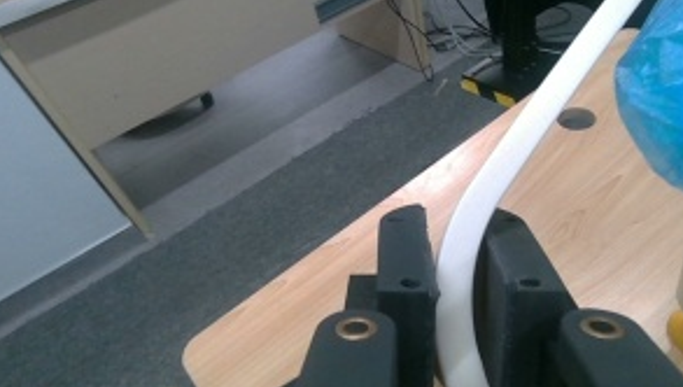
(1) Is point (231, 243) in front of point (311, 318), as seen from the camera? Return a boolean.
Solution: False
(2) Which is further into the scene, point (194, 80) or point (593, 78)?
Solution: Point (194, 80).
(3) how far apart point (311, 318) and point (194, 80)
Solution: 114.8 centimeters.
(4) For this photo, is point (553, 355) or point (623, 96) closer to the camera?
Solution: Point (553, 355).
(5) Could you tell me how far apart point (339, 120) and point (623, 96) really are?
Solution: 160.7 centimeters.
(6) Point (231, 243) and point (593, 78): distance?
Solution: 108.5 centimeters.
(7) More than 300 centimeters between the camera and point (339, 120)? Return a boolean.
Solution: False
